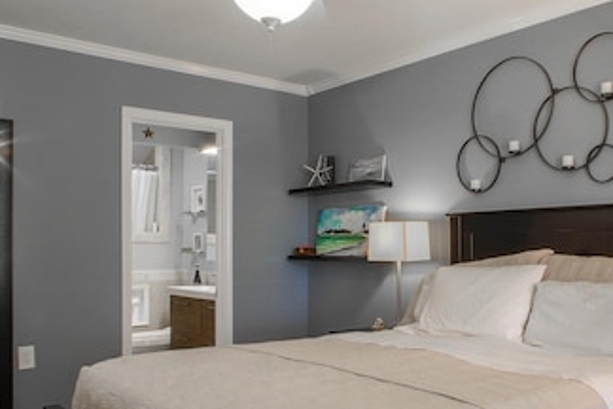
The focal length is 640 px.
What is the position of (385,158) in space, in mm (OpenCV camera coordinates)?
(557, -319, 4446)

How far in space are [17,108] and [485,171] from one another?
275 centimetres

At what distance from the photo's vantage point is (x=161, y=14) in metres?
3.73

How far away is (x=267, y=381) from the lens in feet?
6.72

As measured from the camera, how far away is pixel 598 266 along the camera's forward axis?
8.83 feet

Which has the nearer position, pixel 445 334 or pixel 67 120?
pixel 445 334

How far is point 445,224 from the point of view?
13.0 ft

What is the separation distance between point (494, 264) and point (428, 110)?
4.24ft

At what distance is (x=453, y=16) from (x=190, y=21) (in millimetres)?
1468

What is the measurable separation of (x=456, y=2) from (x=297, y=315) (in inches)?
108

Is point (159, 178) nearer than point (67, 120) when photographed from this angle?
No

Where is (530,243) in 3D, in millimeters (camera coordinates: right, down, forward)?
(1209, 206, 3305)

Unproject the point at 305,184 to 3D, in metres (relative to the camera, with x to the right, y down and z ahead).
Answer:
(0.01, -0.15, 5.17)

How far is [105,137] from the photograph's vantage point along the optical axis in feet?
14.4

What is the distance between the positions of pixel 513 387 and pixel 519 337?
927mm

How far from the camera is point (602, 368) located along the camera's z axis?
203 cm

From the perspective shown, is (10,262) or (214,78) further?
(214,78)

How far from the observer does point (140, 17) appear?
380cm

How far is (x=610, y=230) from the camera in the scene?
9.62 feet

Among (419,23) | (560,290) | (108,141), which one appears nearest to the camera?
(560,290)

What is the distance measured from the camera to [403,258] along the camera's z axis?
12.7 ft

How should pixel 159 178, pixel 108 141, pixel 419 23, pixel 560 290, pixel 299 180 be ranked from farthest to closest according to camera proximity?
pixel 159 178
pixel 299 180
pixel 108 141
pixel 419 23
pixel 560 290

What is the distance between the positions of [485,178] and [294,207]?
72.5 inches
